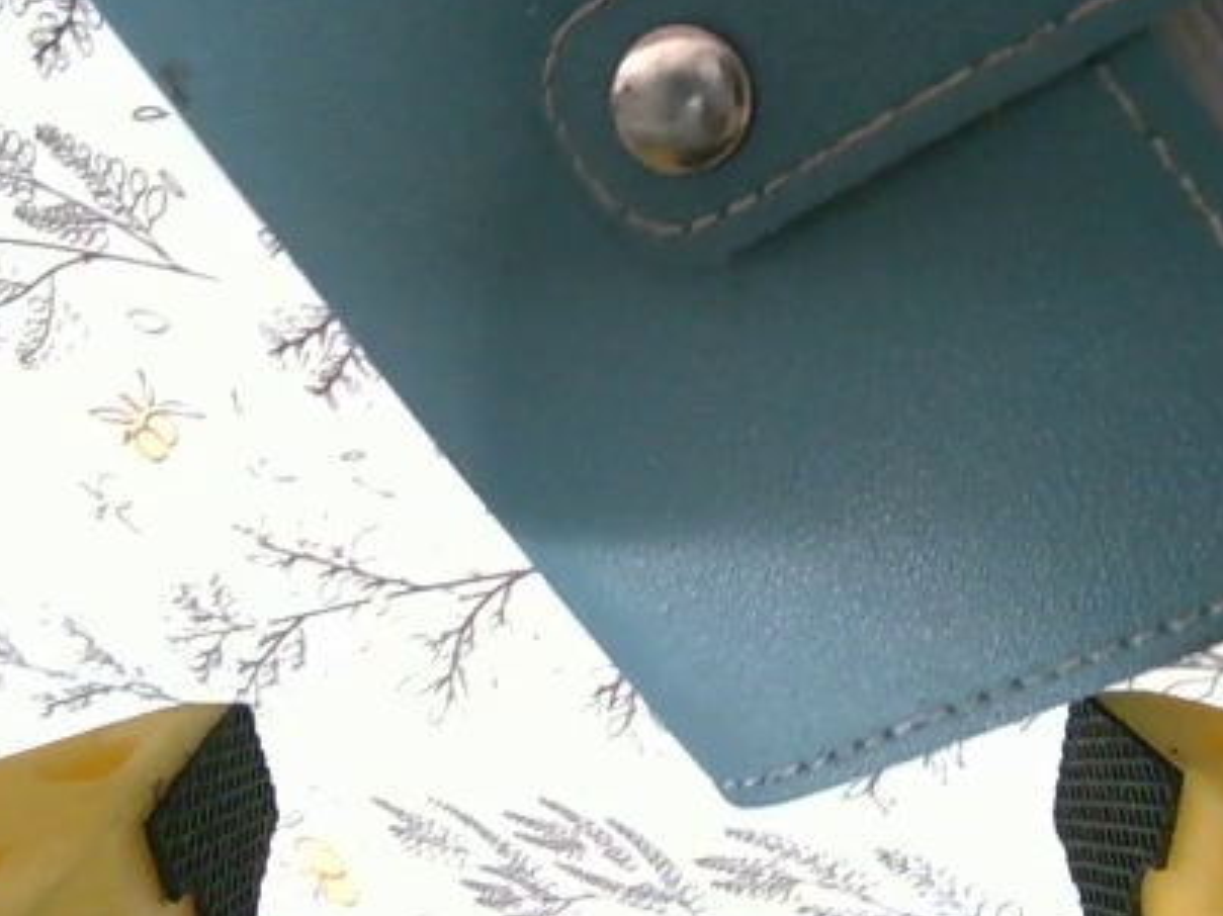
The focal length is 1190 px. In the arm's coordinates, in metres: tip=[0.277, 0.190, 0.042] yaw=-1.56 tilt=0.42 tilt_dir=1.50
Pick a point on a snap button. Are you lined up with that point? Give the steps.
Snap button: at (681, 89)
Spot straight below the gripper: (708, 678)
Error right in the picture ≈ 0.001 m
Error up in the picture ≈ 0.052 m
Picture right, in the arm's axes = (cos(yaw), sin(yaw)) = (cos(-1.56), sin(-1.56)) = (0.011, -1.000)
Picture up, in the arm's axes = (-sin(yaw), cos(yaw)) = (1.000, 0.011)
Move = error right * picture right + error up * picture up = 0.001 * (0.011, -1.000) + 0.052 * (1.000, 0.011) = (0.052, 0.000) m
Target = tip + move = (0.277, 0.190) + (0.052, 0.000) = (0.329, 0.190) m
Length of the move = sqrt(0.052^2 + 0.000^2) = 0.052 m
Lined up (within 0.02 m)? 0.052 >= 0.02, so no
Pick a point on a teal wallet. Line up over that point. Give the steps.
Teal wallet: at (769, 25)
Spot straight below the gripper: (708, 678)
Error right in the picture ≈ 0.006 m
Error up in the picture ≈ 0.056 m
Picture right, in the arm's axes = (cos(yaw), sin(yaw)) = (cos(-1.56), sin(-1.56)) = (0.011, -1.000)
Picture up, in the arm's axes = (-sin(yaw), cos(yaw)) = (1.000, 0.011)
Move = error right * picture right + error up * picture up = 0.006 * (0.011, -1.000) + 0.056 * (1.000, 0.011) = (0.056, -0.005) m
Target = tip + move = (0.277, 0.190) + (0.056, -0.005) = (0.333, 0.185) m
Length of the move = sqrt(0.056^2 + (-0.005)^2) = 0.056 m
Lined up already (within 0.02 m)? 0.056 >= 0.02, so no
